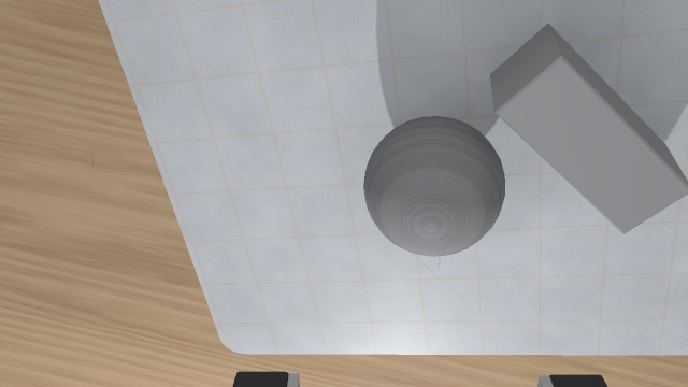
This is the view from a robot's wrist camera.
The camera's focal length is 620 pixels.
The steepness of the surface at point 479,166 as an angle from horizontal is 62 degrees.
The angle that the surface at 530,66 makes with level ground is 90 degrees.
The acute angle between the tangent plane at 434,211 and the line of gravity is 79 degrees.
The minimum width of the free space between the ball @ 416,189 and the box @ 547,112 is 13 millimeters.
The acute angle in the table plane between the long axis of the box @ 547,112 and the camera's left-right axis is 41 degrees.
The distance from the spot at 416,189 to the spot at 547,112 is 53 millimeters.
